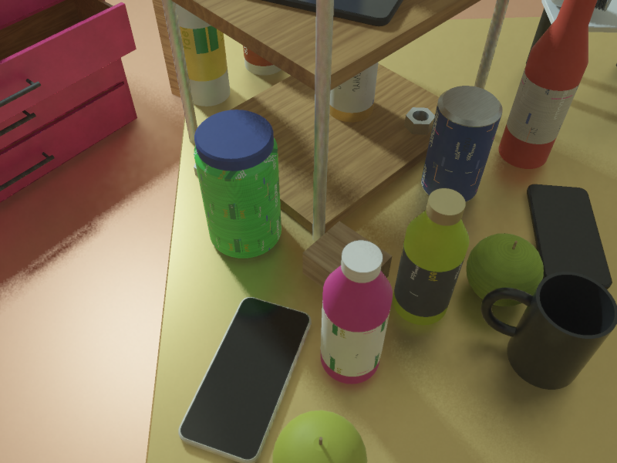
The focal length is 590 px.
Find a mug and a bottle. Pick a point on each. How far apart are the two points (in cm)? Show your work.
Mug: at (546, 342), depth ≈ 48.4 cm
Bottle: at (431, 259), depth ≈ 49.4 cm
Offset across the image ≈ 11.5 cm
Depth offset = 49.4 − 48.4 = 1.0 cm
Distance = √(offset across the image² + depth offset²) = √(11.5² + 1.0²) = 11.5 cm
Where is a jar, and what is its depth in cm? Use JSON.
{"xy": [239, 182], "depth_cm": 53.1}
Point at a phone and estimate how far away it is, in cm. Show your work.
Pixel: (246, 381)
Edges: (215, 453), (273, 303)
Apparent size = √((273 − 215)² + (453 − 303)²) = 161 px
Actual size ≈ 15.0 cm
Depth = focal length × actual size / apparent size = 590 × 15.0 / 161 = 55.0 cm
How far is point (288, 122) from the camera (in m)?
0.74
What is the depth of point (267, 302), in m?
0.58
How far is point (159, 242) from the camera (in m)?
1.43
